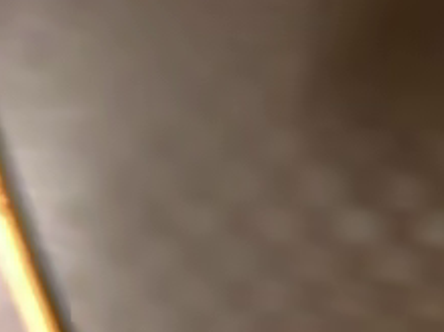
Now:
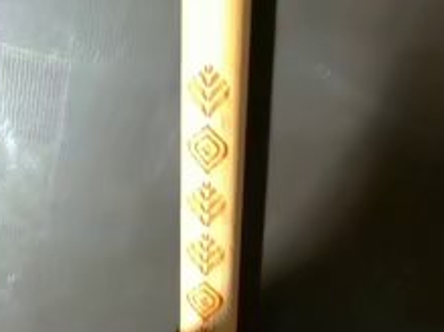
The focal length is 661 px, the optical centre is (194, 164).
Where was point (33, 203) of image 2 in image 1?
out of view
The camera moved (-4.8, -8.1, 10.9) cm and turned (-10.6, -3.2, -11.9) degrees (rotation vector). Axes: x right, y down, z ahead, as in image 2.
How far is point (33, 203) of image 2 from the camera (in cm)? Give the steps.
In image 1: out of view, so can't triangulate
Depth by eye ≈ 9.0 cm
